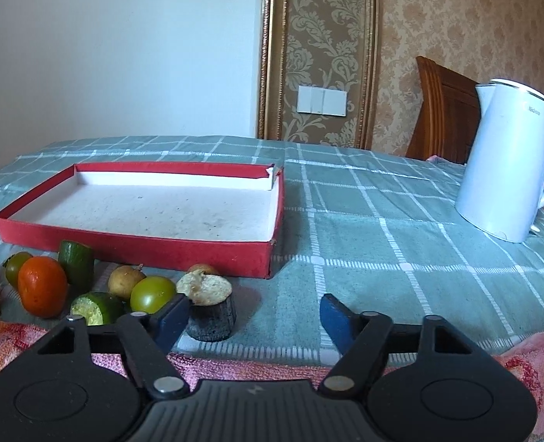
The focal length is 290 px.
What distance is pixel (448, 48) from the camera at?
approximately 0.931 metres

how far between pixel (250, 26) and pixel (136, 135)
approximately 0.531 metres

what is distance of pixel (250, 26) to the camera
approximately 0.800 metres

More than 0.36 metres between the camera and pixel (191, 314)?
no

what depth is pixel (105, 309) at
approximately 0.147 metres

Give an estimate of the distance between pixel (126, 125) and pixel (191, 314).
approximately 0.911 metres

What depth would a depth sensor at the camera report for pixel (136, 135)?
approximately 0.879 metres

